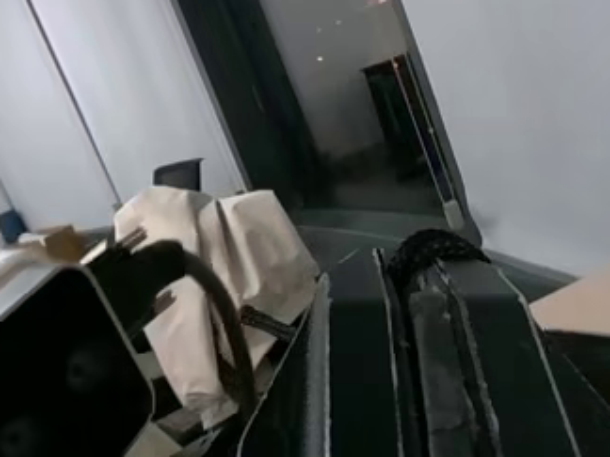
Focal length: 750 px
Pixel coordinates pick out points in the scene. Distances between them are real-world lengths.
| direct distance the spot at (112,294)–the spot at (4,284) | 2 cm |
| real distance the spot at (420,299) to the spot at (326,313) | 1 cm |
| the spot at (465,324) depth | 7 cm |
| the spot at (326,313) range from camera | 8 cm |
